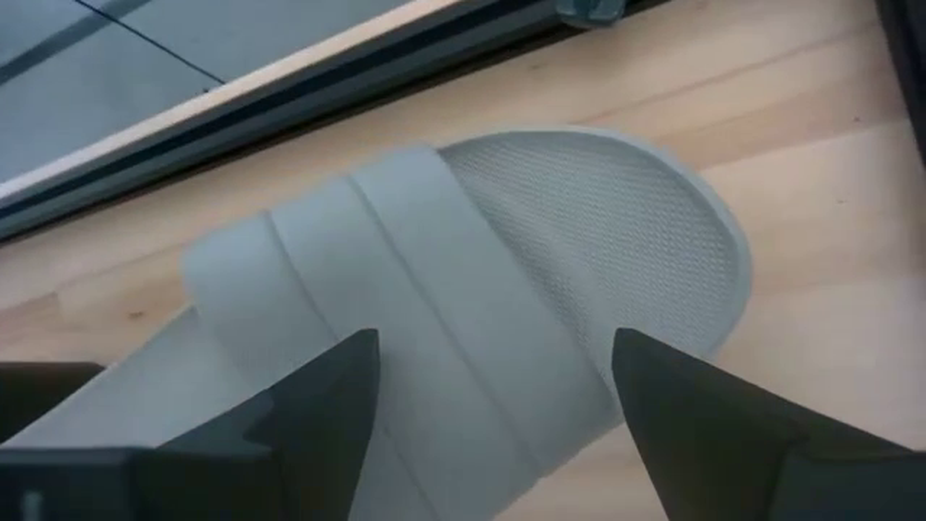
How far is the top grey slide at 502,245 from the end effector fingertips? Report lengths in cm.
Measured from the fingertips, the top grey slide at 502,245 is 3.2 cm away.
